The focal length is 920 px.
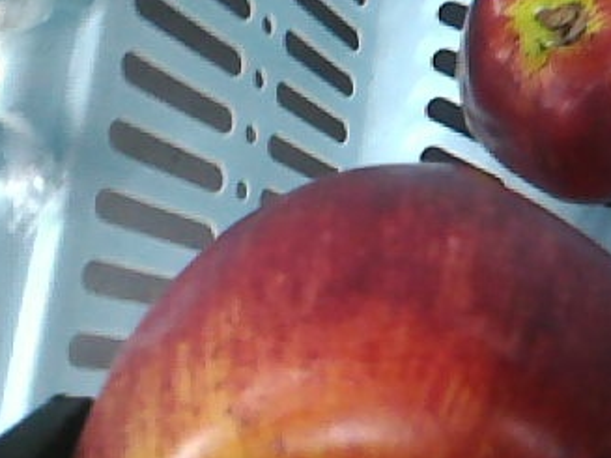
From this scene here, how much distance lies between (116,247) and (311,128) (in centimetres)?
9.3

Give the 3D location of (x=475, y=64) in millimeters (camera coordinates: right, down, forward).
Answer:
(46, -45, 248)

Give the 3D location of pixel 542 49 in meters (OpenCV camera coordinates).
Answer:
(0.060, -0.046, 0.231)

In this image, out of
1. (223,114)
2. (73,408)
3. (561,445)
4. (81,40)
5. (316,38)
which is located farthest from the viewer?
(316,38)

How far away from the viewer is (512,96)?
239mm

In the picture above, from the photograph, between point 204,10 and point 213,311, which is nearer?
point 213,311

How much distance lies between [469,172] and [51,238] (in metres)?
0.122

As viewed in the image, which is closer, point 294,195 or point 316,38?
point 294,195

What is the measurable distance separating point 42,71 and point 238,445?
5.40 inches

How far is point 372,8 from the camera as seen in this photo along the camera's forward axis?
1.055 feet

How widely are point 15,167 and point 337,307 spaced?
0.126 m

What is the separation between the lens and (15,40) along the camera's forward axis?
0.201 metres

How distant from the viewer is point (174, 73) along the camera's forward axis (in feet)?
0.786

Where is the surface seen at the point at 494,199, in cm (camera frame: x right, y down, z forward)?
(2.2, -0.4, 10.6)

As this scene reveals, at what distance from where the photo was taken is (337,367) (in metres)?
0.089

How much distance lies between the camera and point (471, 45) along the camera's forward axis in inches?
9.85

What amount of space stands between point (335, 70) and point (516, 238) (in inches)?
8.47

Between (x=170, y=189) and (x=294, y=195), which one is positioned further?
(x=170, y=189)

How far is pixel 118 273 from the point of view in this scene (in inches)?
8.98

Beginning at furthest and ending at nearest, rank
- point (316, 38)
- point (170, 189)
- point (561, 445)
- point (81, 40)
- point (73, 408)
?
point (316, 38) → point (170, 189) → point (81, 40) → point (73, 408) → point (561, 445)

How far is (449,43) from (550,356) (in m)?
0.243

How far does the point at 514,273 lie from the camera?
0.095 meters

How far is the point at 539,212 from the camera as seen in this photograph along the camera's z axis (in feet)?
0.355
